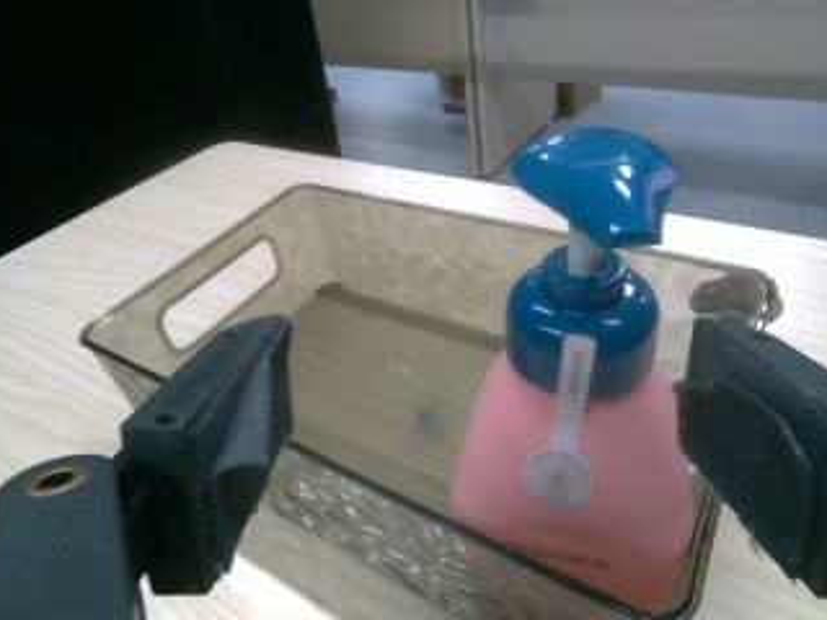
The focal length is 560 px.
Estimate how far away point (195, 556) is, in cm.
6.8
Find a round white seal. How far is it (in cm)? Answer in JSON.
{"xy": [556, 471], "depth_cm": 14.2}
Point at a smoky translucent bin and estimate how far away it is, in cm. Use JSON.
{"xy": [386, 275], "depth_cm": 35.3}
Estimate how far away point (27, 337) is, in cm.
38.6
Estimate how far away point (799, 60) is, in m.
1.276
